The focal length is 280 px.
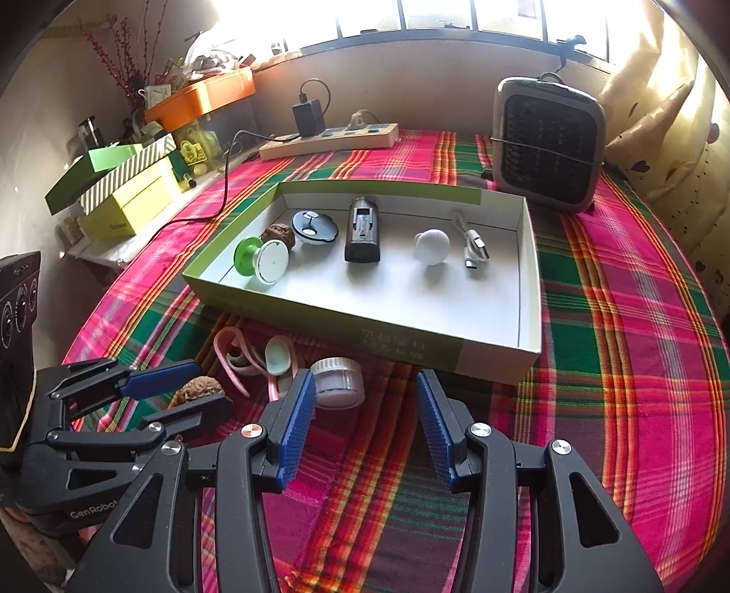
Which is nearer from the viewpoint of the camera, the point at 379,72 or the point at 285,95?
the point at 379,72

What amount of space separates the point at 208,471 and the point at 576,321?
210 mm

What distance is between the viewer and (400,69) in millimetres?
404

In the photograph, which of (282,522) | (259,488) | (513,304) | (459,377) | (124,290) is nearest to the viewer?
(259,488)

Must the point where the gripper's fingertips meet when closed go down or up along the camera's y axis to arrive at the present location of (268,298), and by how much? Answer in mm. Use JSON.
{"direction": "up", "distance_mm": 41}

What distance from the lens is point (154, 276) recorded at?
0.870 feet

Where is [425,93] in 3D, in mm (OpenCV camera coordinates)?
(124, -417, 426)

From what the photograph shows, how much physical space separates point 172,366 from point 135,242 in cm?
36.9

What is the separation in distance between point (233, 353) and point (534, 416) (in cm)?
17.8

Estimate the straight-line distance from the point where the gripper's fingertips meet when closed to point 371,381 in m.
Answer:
0.022

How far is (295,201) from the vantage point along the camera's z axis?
27.8cm

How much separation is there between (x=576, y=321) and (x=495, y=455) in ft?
0.457

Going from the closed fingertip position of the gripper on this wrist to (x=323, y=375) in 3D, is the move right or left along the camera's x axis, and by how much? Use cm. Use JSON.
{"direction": "left", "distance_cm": 2.0}

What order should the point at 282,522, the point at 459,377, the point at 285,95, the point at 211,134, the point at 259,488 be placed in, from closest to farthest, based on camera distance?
the point at 259,488 < the point at 282,522 < the point at 459,377 < the point at 211,134 < the point at 285,95

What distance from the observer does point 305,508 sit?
0.109 meters

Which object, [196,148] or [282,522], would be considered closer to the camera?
[282,522]

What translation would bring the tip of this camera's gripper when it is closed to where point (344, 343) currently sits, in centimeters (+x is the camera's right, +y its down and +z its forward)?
(-1.2, -1.5, 3.1)

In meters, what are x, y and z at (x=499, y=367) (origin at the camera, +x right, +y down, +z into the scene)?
(0.066, 0.030, 0.122)

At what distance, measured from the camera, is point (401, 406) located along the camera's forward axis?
0.139 m

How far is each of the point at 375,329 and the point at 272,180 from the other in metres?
0.336

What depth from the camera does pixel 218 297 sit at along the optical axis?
0.183 m

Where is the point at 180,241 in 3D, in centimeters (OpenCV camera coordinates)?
(-23.8, -8.4, 30.4)

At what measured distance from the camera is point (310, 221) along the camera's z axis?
9.06 inches

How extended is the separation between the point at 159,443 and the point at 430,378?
0.123 meters

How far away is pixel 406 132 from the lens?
17.72 inches

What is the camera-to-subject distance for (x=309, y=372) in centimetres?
11.4

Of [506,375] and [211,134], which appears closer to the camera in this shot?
[506,375]
